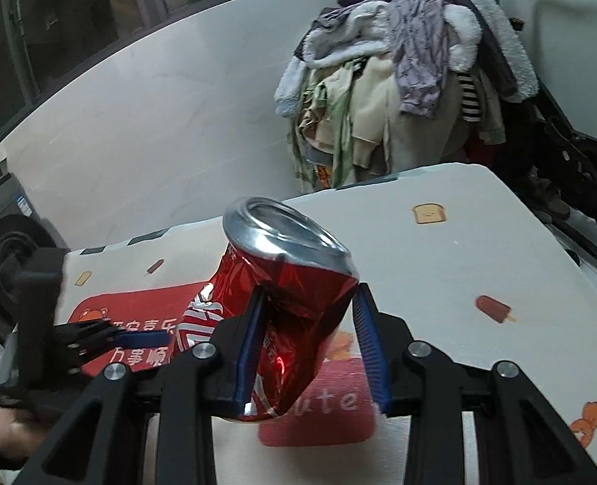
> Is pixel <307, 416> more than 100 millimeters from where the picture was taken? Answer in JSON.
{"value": true}
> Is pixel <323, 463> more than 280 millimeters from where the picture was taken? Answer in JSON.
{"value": false}
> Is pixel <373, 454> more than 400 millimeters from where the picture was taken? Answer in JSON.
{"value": false}
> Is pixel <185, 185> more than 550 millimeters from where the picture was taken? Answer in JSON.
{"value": true}
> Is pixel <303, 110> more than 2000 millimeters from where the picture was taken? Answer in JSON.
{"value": false}
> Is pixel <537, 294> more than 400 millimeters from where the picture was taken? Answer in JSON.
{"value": false}
